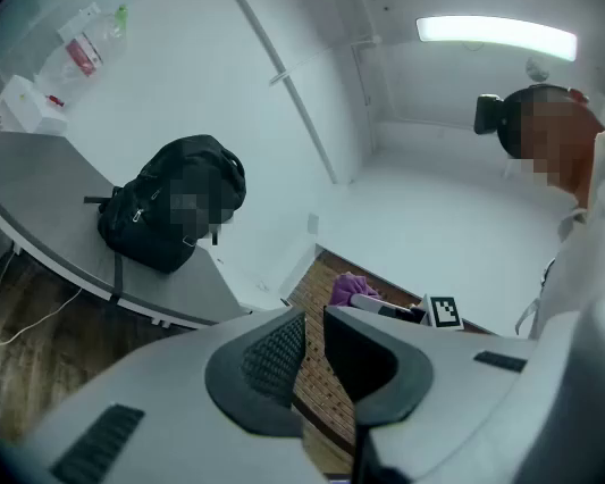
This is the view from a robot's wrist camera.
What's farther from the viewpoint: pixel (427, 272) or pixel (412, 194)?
pixel (412, 194)
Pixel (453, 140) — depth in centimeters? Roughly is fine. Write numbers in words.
one hundred thirty-one centimetres
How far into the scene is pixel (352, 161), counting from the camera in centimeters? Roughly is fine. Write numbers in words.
one hundred ninety-one centimetres
